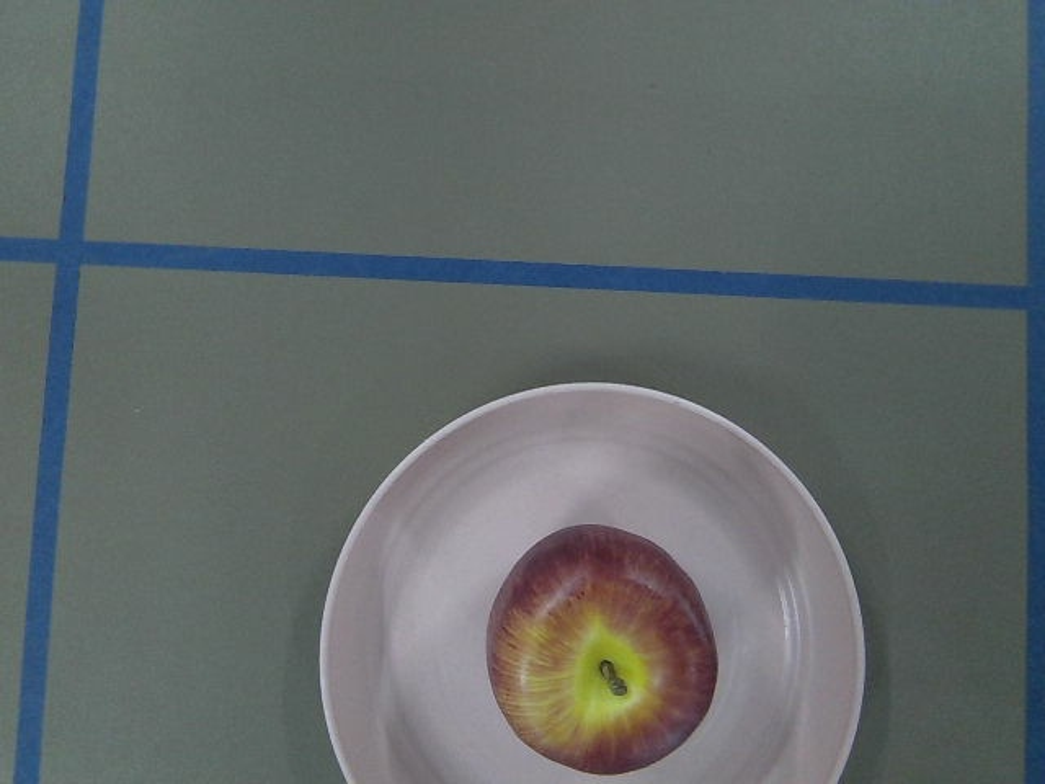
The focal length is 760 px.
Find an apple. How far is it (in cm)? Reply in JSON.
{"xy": [600, 641], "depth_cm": 23.5}
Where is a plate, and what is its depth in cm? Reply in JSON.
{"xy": [542, 461], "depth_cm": 30.3}
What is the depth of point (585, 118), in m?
0.318
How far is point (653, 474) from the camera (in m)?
0.303
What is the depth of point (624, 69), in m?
0.319
